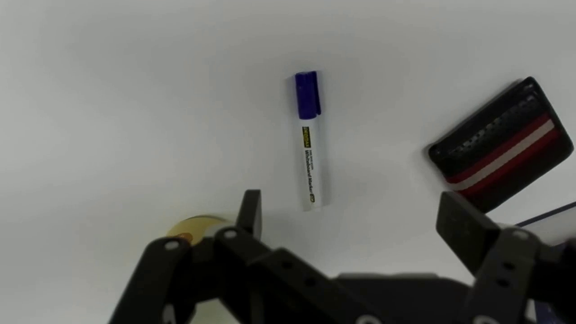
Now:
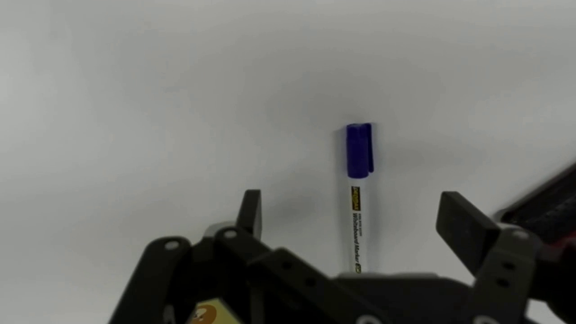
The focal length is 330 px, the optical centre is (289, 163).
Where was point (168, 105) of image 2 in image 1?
[136, 58]
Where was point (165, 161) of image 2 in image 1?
[137, 110]
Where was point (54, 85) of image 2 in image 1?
[29, 42]
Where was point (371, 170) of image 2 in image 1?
[319, 112]
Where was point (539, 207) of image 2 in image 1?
[457, 139]
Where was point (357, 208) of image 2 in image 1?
[308, 145]
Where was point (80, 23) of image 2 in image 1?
out of view
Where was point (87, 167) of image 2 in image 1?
[67, 118]
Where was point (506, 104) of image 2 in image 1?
[429, 51]
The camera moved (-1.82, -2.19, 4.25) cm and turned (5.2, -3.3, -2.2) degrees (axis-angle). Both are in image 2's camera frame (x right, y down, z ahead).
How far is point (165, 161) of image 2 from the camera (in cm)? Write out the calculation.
In image 1: (137, 110)
Lens distortion: small
Without the rotation = (137, 110) rotated by (-5.2, 3.3, 2.2) degrees = (162, 136)
Parallax in y = 136 - 161 = -25 px
Pixels from centre = 136 - 163 = -27 px
Depth = (focal length × move down - pixels from centre × move ahead) / parallax = (330 × (-2.19) - (-27) × 4.25) / (-25) = (-722.7 - (-114.75)) / (-25) = -607.95 / (-25) = 24.3 cm
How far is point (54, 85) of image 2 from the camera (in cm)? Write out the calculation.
In image 1: (29, 42)
Lens distortion: small
Without the rotation = (29, 42) rotated by (-5.2, 3.3, 2.2) degrees = (69, 70)
Parallax in x = 69 - 54 = 15 px
Pixels from centre = 69 - 289 = -220 px
Depth = (focal length × move right - pixels from centre × move ahead) / parallax = (330 × (-1.82) - (-220) × 4.25) / 15 = (-600.6 - (-935)) / 15 = 334.4 / 15 = 22.3 cm
